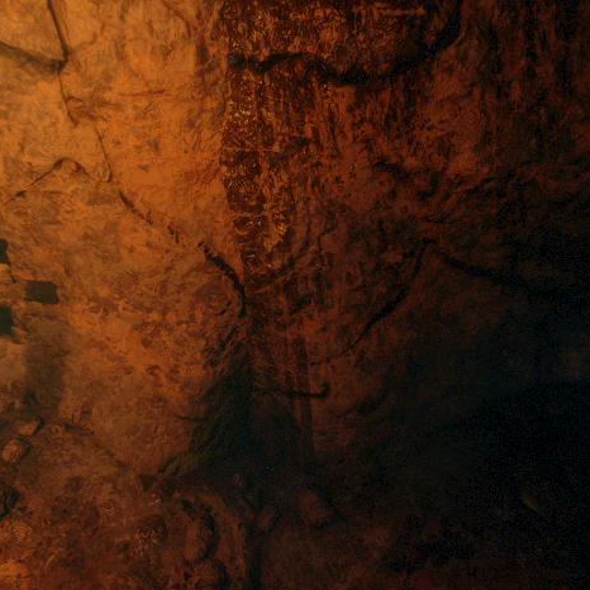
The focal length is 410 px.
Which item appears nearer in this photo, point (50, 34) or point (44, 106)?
point (50, 34)

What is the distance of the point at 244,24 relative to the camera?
2488 mm

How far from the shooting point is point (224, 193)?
2.97 metres

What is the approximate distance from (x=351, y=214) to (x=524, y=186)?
131 cm

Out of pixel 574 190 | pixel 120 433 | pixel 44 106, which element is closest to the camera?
pixel 44 106

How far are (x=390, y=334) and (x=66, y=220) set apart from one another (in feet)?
9.36

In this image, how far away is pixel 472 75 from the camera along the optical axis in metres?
2.63

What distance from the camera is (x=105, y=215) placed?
3.11 metres

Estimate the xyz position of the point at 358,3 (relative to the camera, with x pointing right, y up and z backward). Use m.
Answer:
(0.39, 1.78, -2.35)

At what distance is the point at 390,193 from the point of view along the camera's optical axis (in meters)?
3.04

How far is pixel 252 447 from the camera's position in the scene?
418 cm

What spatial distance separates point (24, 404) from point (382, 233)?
376cm

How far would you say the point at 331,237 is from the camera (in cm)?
311

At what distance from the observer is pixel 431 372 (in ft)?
12.4

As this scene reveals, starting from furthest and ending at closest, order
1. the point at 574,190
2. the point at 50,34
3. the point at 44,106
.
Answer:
the point at 574,190 → the point at 44,106 → the point at 50,34

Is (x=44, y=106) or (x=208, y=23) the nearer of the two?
(x=208, y=23)

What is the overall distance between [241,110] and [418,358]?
8.33 ft

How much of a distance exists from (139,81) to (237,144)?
0.76 meters

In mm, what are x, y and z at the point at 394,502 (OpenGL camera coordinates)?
(779, -1621, -3404)

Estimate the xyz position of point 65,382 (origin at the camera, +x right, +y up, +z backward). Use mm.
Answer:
(-2163, -811, -3778)

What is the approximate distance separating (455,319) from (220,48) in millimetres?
2916

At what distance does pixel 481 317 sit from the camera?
3.77 meters

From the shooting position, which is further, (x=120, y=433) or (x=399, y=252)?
(x=120, y=433)
